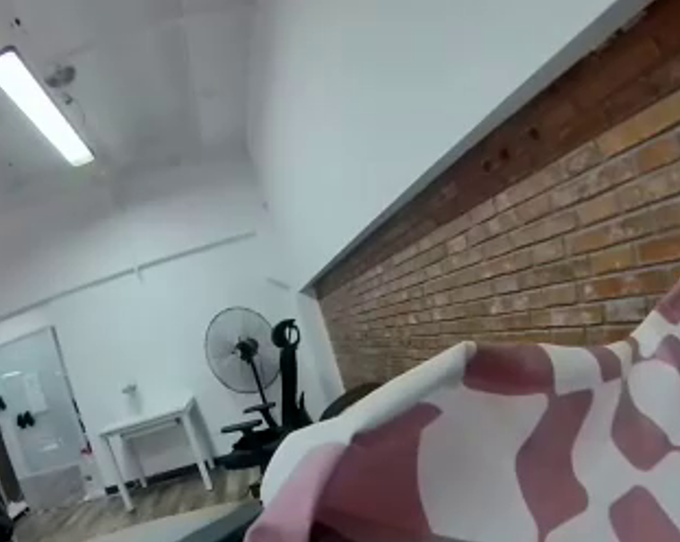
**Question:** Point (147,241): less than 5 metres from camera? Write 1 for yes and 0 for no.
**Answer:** 1

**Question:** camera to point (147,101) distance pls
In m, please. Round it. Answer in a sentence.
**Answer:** Looking through the camera, point (147,101) is about 2.40 metres away.

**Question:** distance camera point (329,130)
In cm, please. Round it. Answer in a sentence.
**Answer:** Point (329,130) has a depth from the camera of 162 centimetres.

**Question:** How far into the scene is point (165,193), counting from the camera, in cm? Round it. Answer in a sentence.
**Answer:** Point (165,193) appears at a camera distance of 314 centimetres.

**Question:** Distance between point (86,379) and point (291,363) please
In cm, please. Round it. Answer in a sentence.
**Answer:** As the crow flies, point (86,379) to point (291,363) is 234 centimetres.

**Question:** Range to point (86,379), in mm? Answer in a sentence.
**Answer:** Measured from the camera, point (86,379) is 2512 millimetres away.

